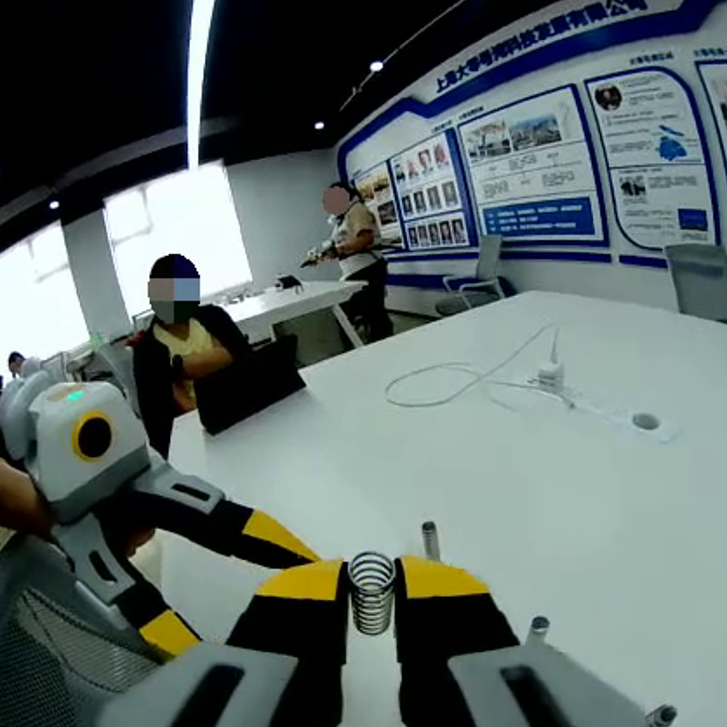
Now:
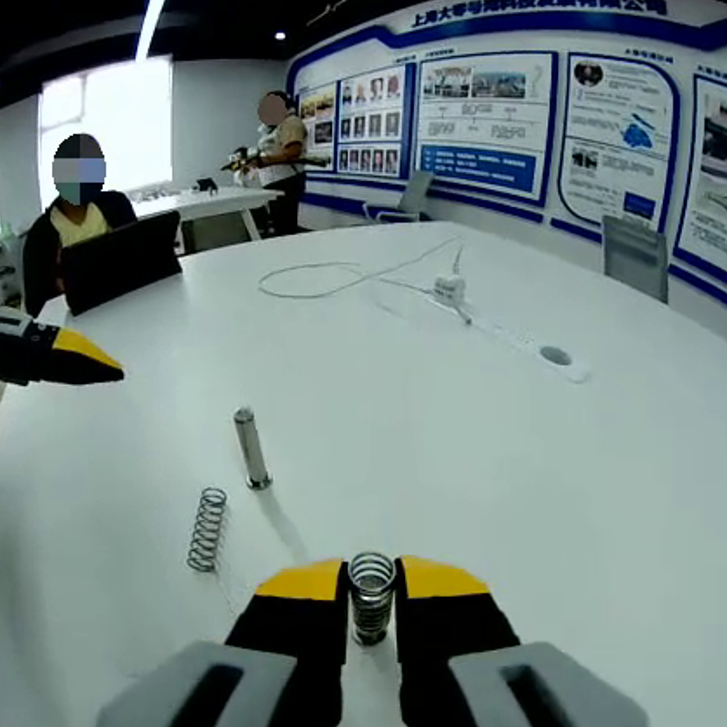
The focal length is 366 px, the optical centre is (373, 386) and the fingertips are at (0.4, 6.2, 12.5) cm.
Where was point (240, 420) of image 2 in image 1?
[426, 531]
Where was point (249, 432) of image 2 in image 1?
[432, 540]
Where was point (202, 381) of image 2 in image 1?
[367, 496]
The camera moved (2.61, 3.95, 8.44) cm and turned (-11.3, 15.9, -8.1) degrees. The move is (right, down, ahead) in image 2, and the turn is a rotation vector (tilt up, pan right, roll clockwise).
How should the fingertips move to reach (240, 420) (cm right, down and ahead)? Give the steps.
Match in image 1: (426, 531)
Lens distortion: too large to triangulate
Depth by eye: about 18.9 cm
Right of the camera: about -7.2 cm
Down from the camera: about 1.8 cm
Offset = (right, down, depth) - fingertips = (-7.2, 1.8, 18.9) - (0.4, 6.2, 12.5) = (-7.6, -4.4, 6.4) cm
Is that point where the fingertips would close? no
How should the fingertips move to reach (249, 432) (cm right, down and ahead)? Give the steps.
Match in image 1: (432, 540)
Lens distortion: too large to triangulate
Depth by eye: about 19.4 cm
Right of the camera: about -6.9 cm
Down from the camera: about 2.5 cm
Offset = (right, down, depth) - fingertips = (-6.9, 2.5, 19.4) - (0.4, 6.2, 12.5) = (-7.3, -3.7, 6.9) cm
Is that point where the fingertips would close? no
